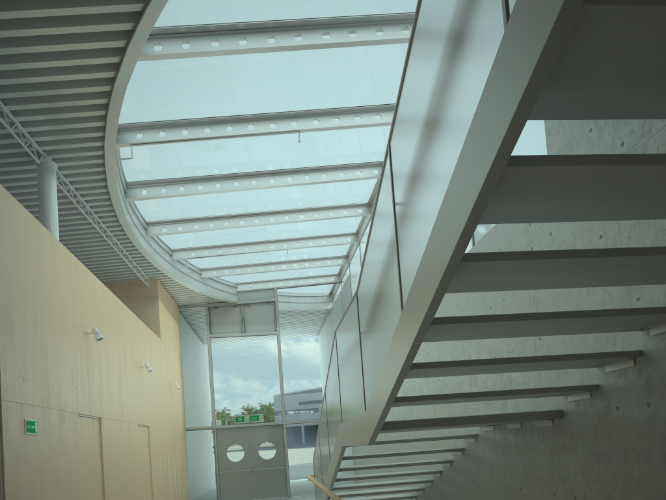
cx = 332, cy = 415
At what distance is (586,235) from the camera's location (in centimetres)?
391

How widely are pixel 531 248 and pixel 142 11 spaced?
4.06 metres

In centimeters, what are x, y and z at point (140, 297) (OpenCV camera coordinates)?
(-446, -274, 1278)

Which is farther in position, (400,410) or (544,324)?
(400,410)

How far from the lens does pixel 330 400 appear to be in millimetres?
6899

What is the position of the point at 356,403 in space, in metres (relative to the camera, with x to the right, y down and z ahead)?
(0.20, -0.10, 4.89)

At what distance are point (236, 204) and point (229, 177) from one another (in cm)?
119

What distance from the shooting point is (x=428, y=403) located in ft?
13.3

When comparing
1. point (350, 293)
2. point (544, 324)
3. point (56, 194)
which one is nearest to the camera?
point (544, 324)

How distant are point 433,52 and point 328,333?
45.9 feet

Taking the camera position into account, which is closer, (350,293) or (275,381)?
(350,293)

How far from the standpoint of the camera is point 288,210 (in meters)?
11.0

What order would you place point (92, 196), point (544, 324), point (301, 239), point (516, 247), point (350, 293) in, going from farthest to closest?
1. point (350, 293)
2. point (301, 239)
3. point (92, 196)
4. point (516, 247)
5. point (544, 324)

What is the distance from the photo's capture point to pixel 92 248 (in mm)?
10345

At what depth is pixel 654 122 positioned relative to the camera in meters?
3.18

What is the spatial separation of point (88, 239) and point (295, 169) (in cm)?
391

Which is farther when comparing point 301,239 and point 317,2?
point 301,239

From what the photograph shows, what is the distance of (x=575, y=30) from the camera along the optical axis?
1440 mm

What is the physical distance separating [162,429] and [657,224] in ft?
35.5

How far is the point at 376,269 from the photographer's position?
12.0ft

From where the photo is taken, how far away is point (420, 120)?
2499 millimetres

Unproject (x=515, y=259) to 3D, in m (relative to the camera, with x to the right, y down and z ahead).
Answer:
(0.77, -0.66, 2.33)

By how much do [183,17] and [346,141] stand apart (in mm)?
3480
